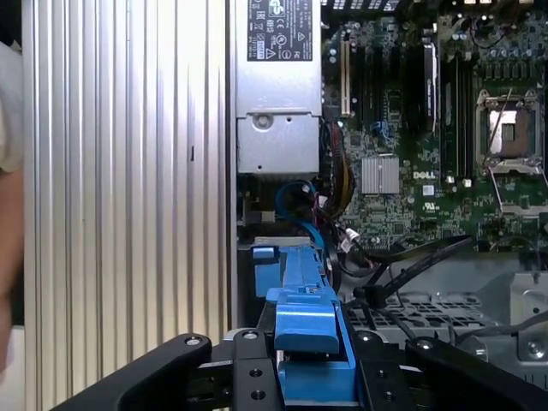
Question: Note to self: check how much farther the point at (160, 235) is from the camera than the point at (276, 335). Answer in cm.
Answer: 31.7 cm

Question: What's the distance to the point at (136, 22) from the camera position? Answer in cm.
Answer: 42.6 cm

Question: What's the distance from my viewpoint to the point at (170, 371)? Answer in cm.
Answer: 9.6 cm

Question: Give the depth of the point at (451, 229) relative to the camera. Answer in cm.
Answer: 40.4 cm

